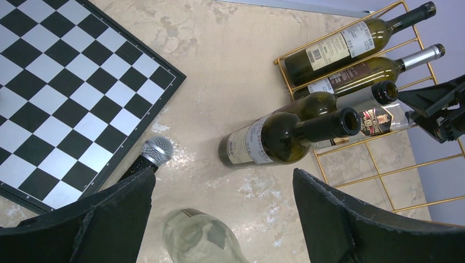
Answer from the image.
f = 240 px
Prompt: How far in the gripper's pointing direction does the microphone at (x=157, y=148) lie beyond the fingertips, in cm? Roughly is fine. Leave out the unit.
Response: 16

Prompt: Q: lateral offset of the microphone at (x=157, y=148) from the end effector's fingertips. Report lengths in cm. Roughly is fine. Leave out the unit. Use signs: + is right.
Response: -12

